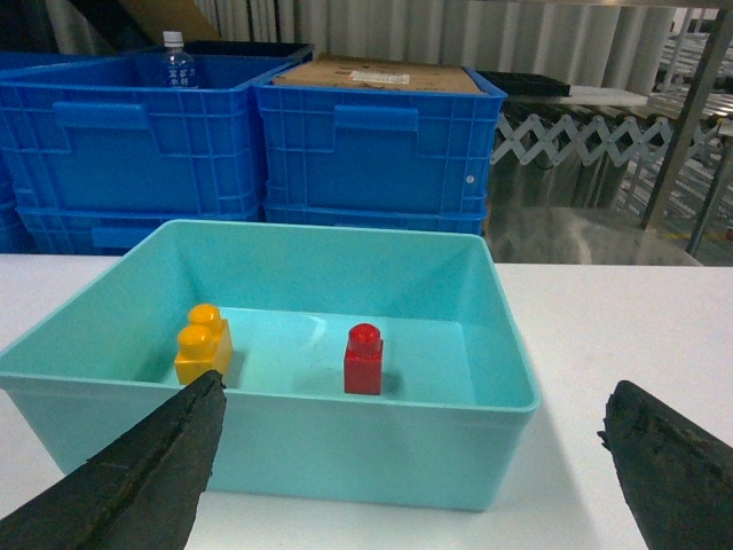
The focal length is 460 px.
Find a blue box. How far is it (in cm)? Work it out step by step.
Position in the image: (345, 440)
Edge pixels: (19, 339), (533, 377)
Apparent span = √((533 - 19)² + (377 - 339)²) = 515 px
Physical span ≈ 30.7 cm
Distance = focal length · physical span / apparent span = 460 · 30.7 / 515 = 27.4 cm
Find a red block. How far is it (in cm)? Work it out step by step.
Position in the image: (363, 361)
Edge pixels: (344, 359), (381, 359)
Apparent span = 381 - 344 = 37 px
Physical span ≈ 3.0 cm
Distance = focal length · physical span / apparent span = 460 · 3.0 / 37 = 37.3 cm
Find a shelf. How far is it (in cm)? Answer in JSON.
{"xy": [687, 127], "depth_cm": 98.7}
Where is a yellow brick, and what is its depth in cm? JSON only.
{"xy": [204, 347], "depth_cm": 35.6}
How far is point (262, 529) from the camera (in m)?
0.281
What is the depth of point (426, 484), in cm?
28.0
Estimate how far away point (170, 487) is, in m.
0.077
